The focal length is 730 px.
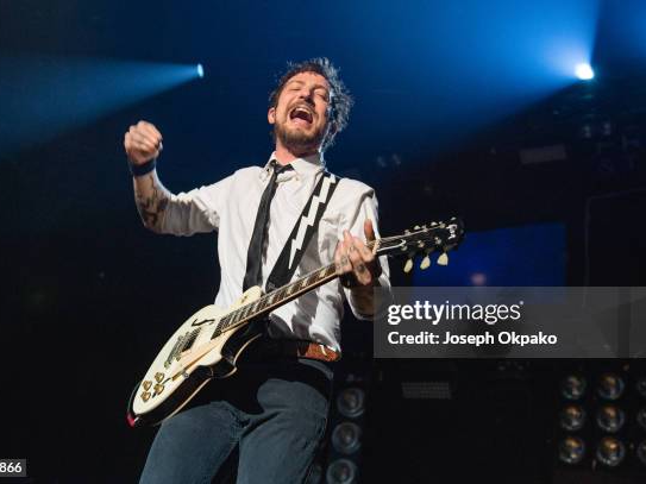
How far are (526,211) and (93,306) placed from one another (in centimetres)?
372

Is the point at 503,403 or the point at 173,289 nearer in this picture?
the point at 503,403

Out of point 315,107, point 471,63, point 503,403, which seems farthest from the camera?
point 471,63

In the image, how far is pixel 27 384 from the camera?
5.49m

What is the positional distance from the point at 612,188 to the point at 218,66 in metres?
3.34

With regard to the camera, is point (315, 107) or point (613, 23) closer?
point (315, 107)

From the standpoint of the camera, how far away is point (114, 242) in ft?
20.1

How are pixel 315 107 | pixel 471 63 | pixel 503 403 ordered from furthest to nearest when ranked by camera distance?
pixel 471 63 → pixel 503 403 → pixel 315 107

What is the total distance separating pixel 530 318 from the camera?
5.03m

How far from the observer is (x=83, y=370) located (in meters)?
5.69

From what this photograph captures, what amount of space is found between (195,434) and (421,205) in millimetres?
4249

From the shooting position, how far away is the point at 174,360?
2443mm

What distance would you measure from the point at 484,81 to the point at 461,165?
2.71 feet

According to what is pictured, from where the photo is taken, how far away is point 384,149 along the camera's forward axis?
20.4 ft

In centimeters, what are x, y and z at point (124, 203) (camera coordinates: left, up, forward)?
(168, 32, 610)

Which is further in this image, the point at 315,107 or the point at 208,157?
the point at 208,157

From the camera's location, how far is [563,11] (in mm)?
5110

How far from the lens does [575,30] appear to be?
5245mm

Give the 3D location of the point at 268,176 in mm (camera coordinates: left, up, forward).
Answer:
(219, 262, 2904)

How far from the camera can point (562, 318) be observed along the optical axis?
16.3 feet

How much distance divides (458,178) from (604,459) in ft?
8.65

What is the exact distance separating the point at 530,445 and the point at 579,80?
2.80m

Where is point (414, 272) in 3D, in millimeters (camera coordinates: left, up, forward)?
(-762, -257, 6052)
